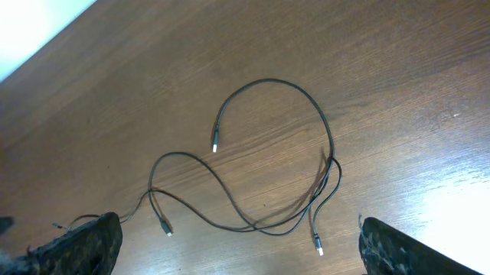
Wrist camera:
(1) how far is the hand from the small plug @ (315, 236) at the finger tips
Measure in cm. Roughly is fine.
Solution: 37 cm
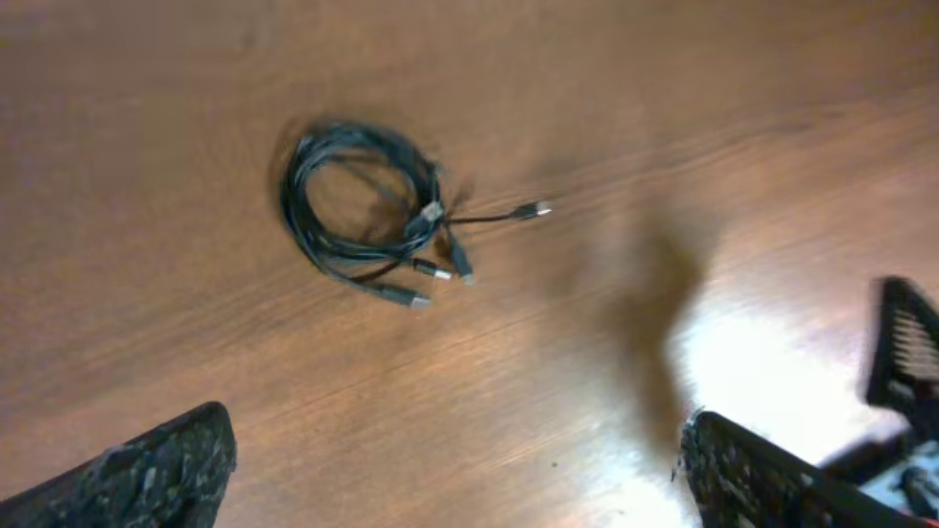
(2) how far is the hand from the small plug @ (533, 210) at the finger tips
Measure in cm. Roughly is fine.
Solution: 32 cm
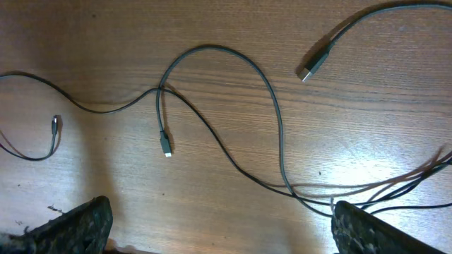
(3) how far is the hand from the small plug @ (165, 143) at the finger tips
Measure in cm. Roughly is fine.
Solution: 25 cm
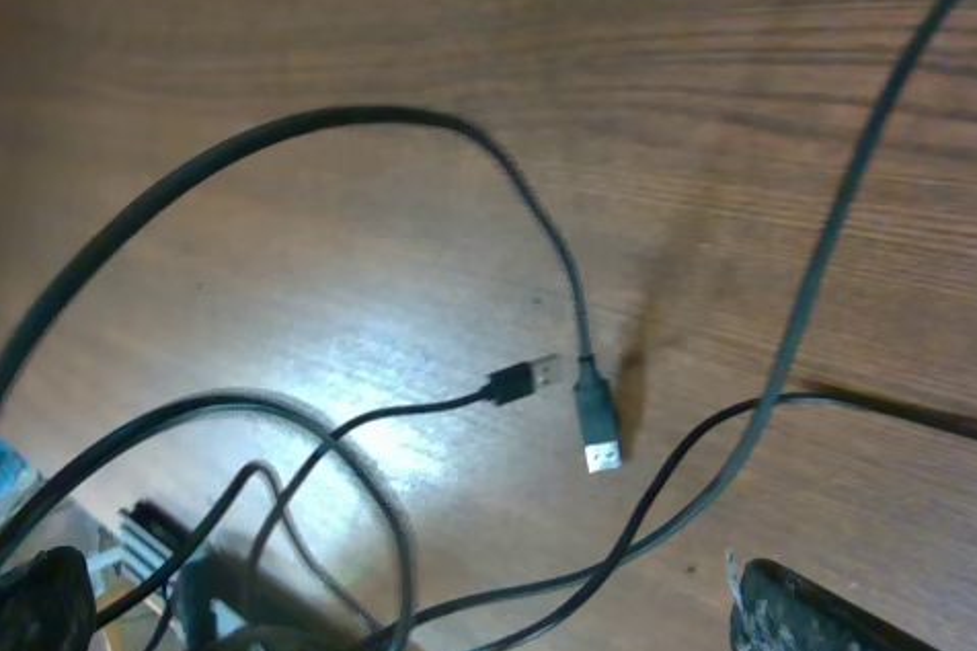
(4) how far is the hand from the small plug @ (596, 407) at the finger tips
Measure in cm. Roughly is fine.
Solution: 19 cm
